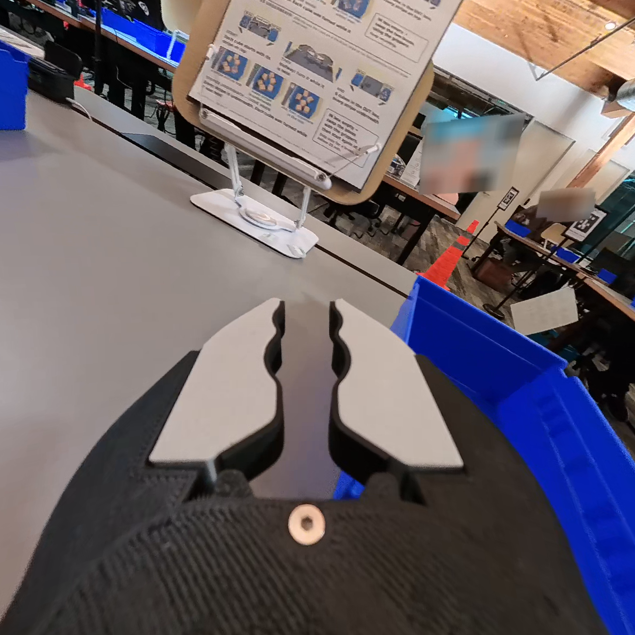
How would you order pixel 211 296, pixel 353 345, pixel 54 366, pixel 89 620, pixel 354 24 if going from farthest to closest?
1. pixel 354 24
2. pixel 211 296
3. pixel 54 366
4. pixel 353 345
5. pixel 89 620

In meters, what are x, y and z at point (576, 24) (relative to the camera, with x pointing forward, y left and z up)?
(4.428, -3.753, 4.248)

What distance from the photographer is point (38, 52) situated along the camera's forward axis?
2.375 feet

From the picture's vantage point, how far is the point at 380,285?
59.2 centimetres

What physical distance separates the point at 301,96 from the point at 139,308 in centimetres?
36.5

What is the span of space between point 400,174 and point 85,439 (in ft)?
6.704

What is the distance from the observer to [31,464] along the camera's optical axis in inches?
6.49

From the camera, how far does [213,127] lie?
430 millimetres

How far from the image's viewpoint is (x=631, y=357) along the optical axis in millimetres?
2130

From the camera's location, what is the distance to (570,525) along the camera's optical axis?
0.257 m

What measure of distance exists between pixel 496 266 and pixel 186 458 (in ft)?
15.078

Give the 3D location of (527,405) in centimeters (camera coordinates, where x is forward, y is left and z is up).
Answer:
(38.2, -26.5, -11.1)

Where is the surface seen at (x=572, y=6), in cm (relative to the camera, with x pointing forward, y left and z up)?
(428.0, -356.6, 436.0)

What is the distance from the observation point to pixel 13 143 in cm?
41.2

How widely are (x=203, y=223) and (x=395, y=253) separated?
3182 millimetres

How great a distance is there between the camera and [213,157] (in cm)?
210.4

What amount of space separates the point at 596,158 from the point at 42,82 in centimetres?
718.8

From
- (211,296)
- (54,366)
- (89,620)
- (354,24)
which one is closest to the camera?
(89,620)

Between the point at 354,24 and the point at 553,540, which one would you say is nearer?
the point at 553,540

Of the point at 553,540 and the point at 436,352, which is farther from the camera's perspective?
the point at 436,352

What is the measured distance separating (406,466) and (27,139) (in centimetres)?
66.7

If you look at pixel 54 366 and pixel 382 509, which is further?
pixel 54 366

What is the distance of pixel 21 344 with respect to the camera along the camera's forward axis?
0.211m
